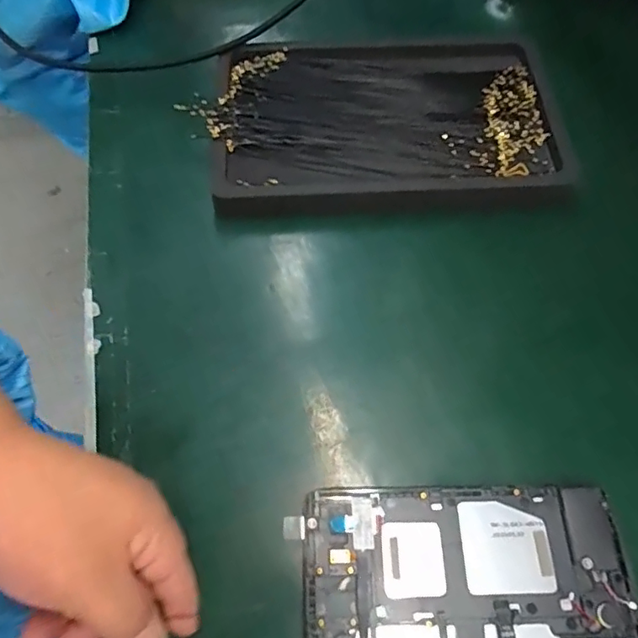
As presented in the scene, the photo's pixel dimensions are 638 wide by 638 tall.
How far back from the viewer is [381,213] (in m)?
0.369

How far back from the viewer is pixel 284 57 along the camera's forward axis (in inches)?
16.60

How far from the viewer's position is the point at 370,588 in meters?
0.253

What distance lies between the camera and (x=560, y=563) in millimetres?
257

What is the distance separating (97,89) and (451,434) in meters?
0.356

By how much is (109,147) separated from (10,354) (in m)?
0.200

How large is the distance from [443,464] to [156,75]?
1.148 ft

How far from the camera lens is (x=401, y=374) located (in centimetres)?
32.4

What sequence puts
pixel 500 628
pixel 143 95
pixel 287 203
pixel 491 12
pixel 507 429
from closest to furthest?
pixel 500 628 < pixel 507 429 < pixel 287 203 < pixel 143 95 < pixel 491 12

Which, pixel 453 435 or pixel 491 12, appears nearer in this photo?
pixel 453 435

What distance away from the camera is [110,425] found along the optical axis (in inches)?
12.02

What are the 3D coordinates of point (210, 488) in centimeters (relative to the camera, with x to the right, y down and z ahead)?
(-5.8, 9.1, 29.1)

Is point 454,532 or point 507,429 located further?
point 507,429

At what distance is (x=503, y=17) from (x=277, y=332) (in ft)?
1.166

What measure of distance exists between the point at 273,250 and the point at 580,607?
10.10 inches

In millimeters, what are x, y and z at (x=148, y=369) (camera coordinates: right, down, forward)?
(-102, 30, 323)

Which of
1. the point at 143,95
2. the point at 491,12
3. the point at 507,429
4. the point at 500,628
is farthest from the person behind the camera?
the point at 491,12

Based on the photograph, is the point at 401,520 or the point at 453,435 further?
the point at 453,435

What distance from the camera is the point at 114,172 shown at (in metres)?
0.387

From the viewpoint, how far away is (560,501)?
26.9 cm

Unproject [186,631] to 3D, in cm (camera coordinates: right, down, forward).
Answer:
(-5.9, 14.0, 24.2)

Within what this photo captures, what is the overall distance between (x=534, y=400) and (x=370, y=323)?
0.341ft

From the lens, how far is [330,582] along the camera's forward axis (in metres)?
0.255
